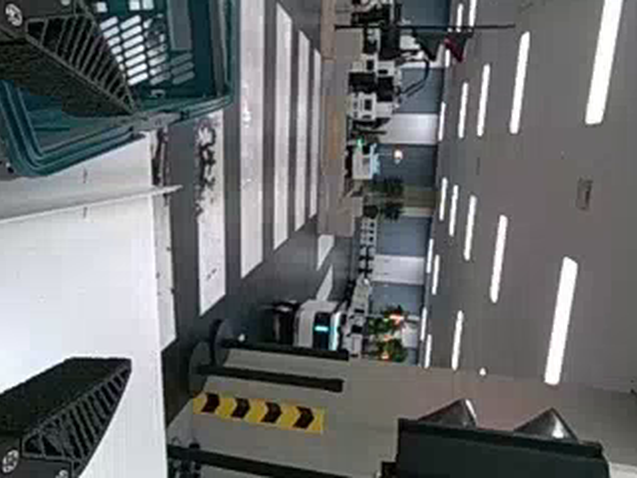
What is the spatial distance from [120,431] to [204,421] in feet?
7.31

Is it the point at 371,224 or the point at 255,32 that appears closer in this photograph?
the point at 255,32

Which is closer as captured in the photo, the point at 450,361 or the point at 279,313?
the point at 279,313

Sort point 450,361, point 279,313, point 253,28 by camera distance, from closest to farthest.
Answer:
point 253,28, point 279,313, point 450,361

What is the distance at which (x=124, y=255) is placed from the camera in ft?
1.76

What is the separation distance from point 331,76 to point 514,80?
8.668 feet

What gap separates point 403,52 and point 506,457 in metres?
9.47

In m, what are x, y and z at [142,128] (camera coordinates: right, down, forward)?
(-0.127, -0.080, 0.303)

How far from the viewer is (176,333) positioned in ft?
7.46

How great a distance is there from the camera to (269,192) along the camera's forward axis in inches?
152.81

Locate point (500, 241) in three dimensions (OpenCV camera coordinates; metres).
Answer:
(2.525, 0.041, 6.161)

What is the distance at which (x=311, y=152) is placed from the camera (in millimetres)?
5777

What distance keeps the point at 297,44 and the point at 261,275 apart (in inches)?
99.73

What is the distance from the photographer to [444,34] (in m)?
5.79

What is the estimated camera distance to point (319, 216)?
6.71m

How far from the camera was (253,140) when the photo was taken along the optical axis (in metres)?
3.36

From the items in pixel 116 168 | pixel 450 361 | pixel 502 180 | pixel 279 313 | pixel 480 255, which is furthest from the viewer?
pixel 450 361

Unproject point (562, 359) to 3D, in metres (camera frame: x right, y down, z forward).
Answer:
(2.131, 1.058, 3.900)

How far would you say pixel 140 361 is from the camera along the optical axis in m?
0.59

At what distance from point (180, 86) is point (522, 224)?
5.50m

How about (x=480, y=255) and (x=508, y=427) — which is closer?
(x=508, y=427)

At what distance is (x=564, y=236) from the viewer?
4.08m

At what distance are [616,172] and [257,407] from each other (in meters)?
3.02
